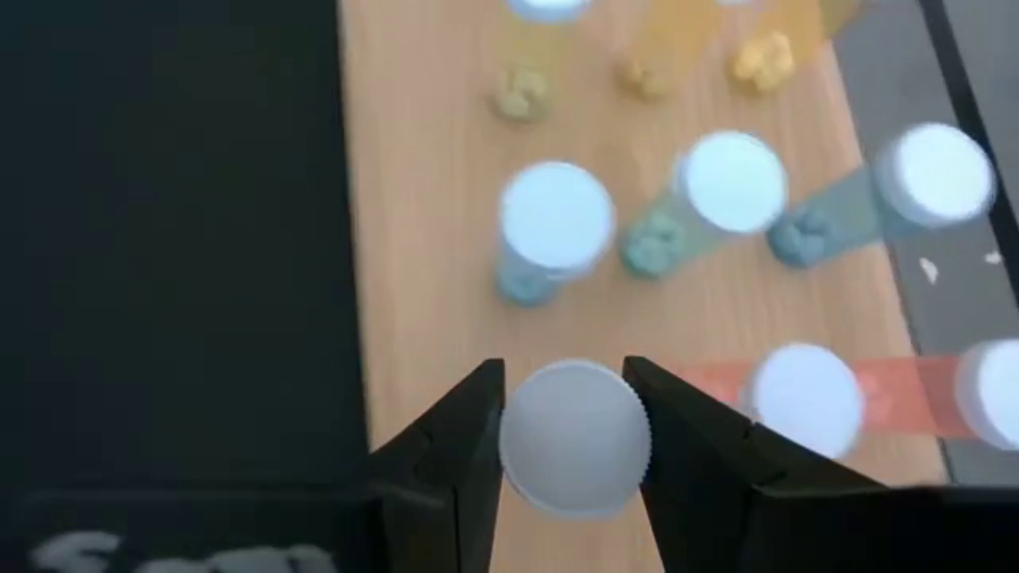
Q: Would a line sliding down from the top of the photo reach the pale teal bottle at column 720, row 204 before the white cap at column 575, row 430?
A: yes
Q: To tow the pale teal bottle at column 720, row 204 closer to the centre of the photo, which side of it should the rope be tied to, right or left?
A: left
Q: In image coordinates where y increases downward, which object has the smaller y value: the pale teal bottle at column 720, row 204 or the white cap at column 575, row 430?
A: the pale teal bottle
